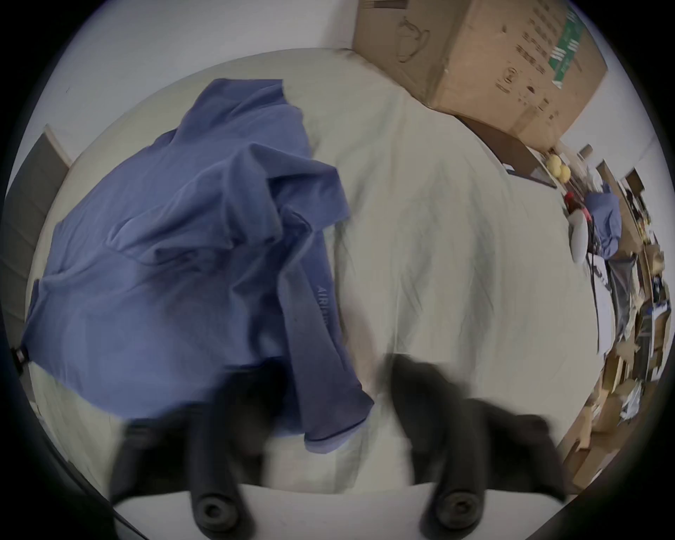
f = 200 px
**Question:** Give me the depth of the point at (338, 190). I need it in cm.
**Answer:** 13 cm

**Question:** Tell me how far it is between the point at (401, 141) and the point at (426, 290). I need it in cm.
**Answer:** 15 cm

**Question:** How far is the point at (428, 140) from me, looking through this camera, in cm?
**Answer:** 17 cm

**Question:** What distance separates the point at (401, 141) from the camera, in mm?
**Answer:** 165 mm

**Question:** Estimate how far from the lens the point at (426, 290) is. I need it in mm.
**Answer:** 116 mm

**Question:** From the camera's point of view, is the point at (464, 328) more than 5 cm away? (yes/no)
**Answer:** yes

